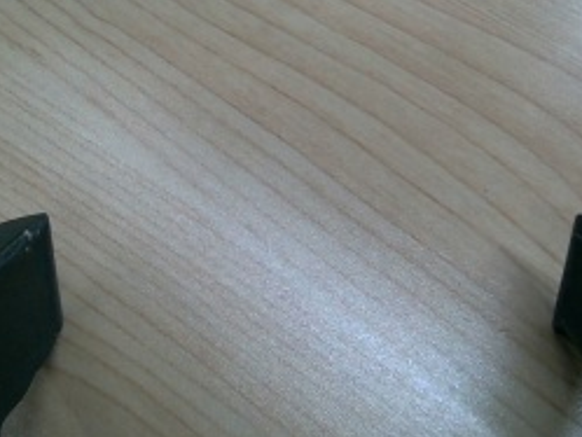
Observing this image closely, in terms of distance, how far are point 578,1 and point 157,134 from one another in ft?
0.381

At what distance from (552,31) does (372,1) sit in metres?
0.046

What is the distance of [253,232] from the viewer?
0.346 ft

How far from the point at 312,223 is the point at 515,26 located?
0.255 feet

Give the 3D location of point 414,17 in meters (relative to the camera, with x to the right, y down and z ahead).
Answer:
(0.032, -0.052, 0.132)

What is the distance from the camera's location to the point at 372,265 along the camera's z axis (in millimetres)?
104

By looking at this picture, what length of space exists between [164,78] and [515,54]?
8.7cm

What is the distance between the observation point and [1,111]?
0.115 metres

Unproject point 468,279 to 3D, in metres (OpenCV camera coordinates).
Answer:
(0.035, 0.012, 0.103)

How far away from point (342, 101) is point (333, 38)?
2.0 cm

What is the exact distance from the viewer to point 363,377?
0.311ft

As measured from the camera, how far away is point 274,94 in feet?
0.394

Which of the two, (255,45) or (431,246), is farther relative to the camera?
(255,45)

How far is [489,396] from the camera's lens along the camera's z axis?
0.095m

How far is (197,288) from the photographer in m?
0.100

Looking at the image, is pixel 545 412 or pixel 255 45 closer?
pixel 545 412

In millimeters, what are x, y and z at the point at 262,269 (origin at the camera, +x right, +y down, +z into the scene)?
(-6, 10, 102)

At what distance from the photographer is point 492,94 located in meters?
0.123

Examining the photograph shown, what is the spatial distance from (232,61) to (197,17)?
1.8 cm

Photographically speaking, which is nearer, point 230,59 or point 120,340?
point 120,340

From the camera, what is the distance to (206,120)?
11.6 centimetres
